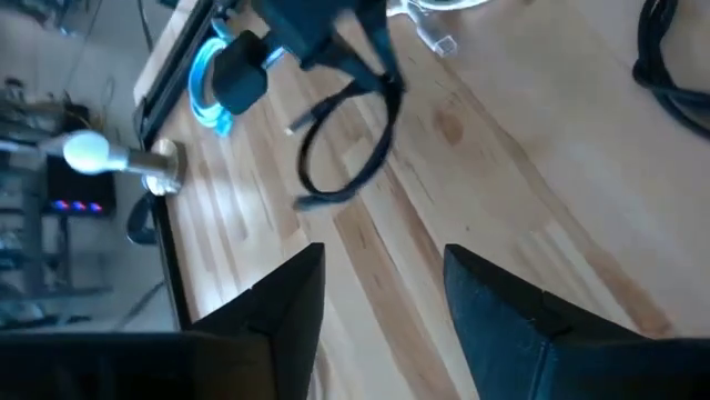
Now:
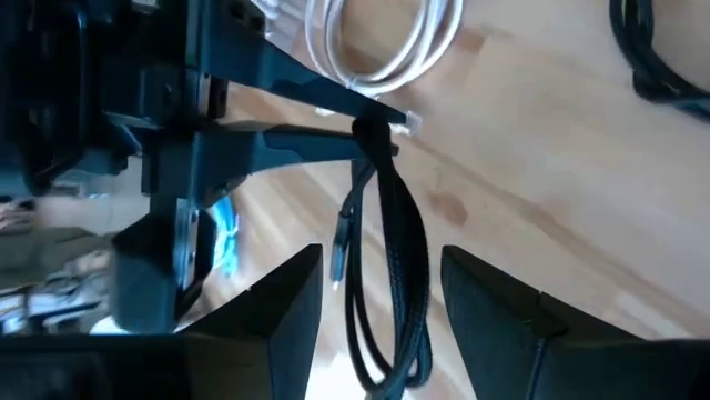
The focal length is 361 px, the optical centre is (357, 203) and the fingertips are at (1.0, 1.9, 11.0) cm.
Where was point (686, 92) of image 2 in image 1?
[662, 82]
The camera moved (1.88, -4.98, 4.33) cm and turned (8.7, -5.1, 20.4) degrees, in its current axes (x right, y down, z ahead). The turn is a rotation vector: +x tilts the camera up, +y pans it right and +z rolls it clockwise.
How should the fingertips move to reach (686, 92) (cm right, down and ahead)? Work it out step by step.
Match in image 1: (662, 82)
Lens distortion: small
With the camera's turn undone = (662, 82) rotated by (-8.7, 5.1, -20.4) degrees = (645, 29)
Shift in y = 29 - 92 = -63 px
Pixels from centre = 29 - 203 = -174 px
Depth = (focal length · move down - pixels from centre · move ahead) / shift = (361 · (-4.98) - (-174) · 4.33) / (-63) = (-1797.78 - (-753.42)) / (-63) = -1044.36 / (-63) = 16.6 cm
Right of the camera ≈ 15.3 cm
Down from the camera ≈ -5.2 cm
From the fingertips = (right, down, depth) - fingertips = (15.3, -5.2, 16.6) - (1.0, 1.9, 11.0) = (14.3, -7.1, 5.6) cm
Between the fingers? no
